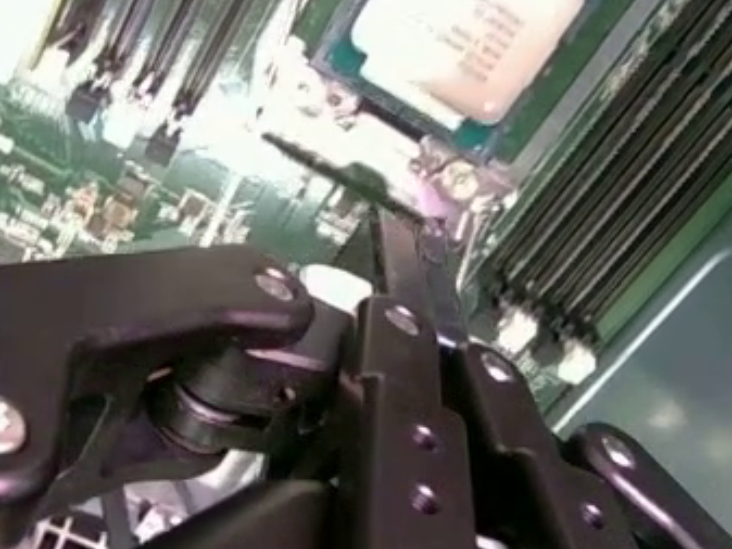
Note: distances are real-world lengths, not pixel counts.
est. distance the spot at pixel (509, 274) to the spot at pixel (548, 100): 1.9 in
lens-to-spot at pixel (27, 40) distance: 8.3 in
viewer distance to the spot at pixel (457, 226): 9.2 in
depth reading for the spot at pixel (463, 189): 8.8 in
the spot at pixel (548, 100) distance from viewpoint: 8.6 in
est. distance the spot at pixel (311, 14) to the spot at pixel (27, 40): 2.8 in
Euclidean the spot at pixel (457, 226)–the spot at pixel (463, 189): 0.5 in
